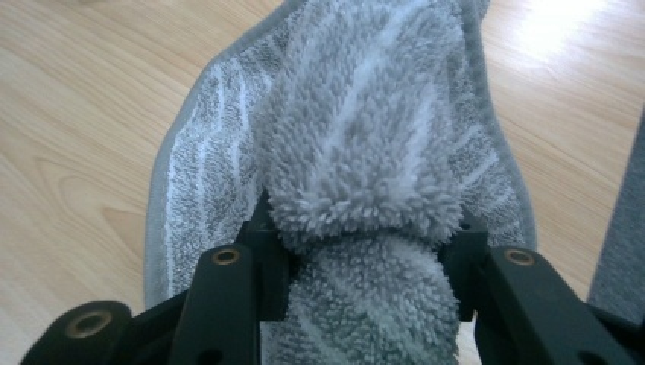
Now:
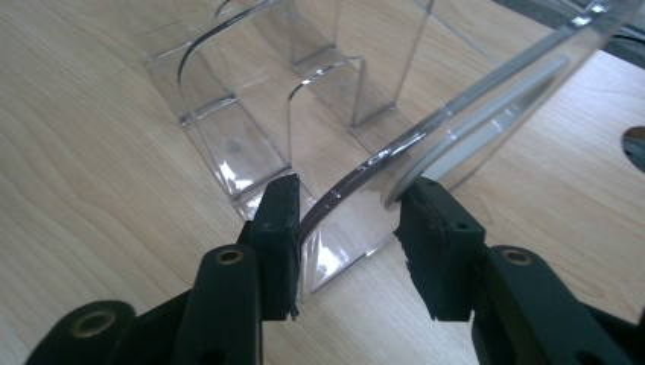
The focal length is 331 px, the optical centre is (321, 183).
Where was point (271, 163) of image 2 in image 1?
out of view
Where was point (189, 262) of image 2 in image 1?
[97, 0]
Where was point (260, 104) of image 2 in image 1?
out of view
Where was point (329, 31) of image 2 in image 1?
out of view
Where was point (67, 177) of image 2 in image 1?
out of view
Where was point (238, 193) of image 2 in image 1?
out of view
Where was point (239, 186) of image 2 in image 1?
out of view
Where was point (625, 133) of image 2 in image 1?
out of view
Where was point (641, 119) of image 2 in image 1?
out of view
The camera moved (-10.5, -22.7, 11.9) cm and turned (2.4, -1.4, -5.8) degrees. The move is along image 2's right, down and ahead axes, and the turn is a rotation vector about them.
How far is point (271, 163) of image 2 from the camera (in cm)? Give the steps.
Match in image 1: out of view, so can't triangulate
Depth by eye: about 23.3 cm
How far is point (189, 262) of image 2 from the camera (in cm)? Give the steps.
Match in image 1: (97, 0)
Lens distortion: small
Corrected for the turn = (97, 0) rotated by (-2.4, 1.4, 5.8) degrees = (132, 0)
Shift in y = 0 - 262 = -262 px
Pixels from centre = 0 - 183 = -183 px
Depth = (focal length * move down - pixels from centre * move ahead) / shift = (331 * (-22.7) - (-183) * 11.9) / (-262) = (-7513.7 - (-2177.7)) / (-262) = -5336 / (-262) = 20.4 cm
